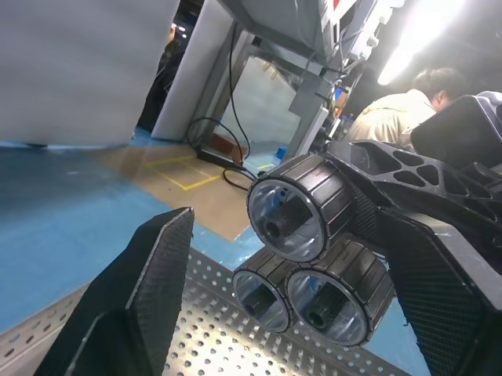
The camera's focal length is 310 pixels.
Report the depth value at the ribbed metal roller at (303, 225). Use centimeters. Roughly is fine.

The camera is 11 cm from the ribbed metal roller at (303, 225).

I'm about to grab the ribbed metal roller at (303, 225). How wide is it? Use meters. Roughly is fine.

My estimate is 0.04 m.

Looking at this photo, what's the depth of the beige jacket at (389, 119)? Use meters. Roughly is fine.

The beige jacket at (389, 119) sits about 1.32 m away.

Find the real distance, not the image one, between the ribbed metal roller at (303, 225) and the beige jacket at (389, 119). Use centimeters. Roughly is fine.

The distance is about 139 cm.

